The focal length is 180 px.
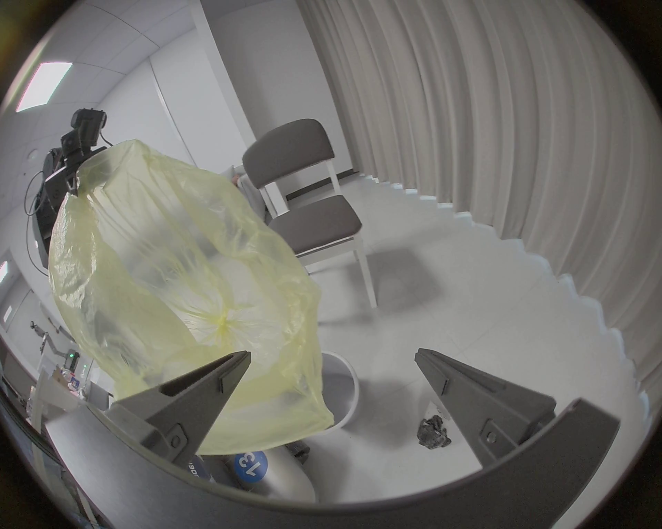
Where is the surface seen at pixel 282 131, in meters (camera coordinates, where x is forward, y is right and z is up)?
(0.621, -0.198, 0.550)

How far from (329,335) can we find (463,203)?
1248 mm

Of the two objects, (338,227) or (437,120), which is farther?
(437,120)

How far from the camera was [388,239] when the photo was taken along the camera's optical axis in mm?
1161

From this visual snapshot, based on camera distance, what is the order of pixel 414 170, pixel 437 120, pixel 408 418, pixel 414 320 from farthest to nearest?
pixel 414 170 > pixel 437 120 > pixel 414 320 > pixel 408 418

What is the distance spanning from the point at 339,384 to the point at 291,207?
2.146 meters

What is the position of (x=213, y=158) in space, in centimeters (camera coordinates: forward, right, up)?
(185.7, -153.4, 138.9)

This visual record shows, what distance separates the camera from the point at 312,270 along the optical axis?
1163mm

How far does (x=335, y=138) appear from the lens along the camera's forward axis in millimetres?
2222

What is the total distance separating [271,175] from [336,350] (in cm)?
81.0

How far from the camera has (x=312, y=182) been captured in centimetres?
253.5

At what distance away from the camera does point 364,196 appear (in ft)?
5.993

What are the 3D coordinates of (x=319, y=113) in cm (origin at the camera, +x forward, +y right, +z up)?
(197.6, -15.3, 205.3)

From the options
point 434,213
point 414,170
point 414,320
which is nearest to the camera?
point 414,320

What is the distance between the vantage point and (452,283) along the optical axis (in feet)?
2.472

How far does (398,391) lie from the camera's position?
52.0 cm

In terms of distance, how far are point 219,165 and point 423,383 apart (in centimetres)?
286.5

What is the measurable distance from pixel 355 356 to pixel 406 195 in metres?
1.510

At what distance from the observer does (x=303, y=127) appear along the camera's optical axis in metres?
0.623

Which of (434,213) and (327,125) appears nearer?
(434,213)

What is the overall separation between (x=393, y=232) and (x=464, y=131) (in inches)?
31.89

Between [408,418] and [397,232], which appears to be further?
[397,232]

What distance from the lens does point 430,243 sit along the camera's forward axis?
1.002 meters
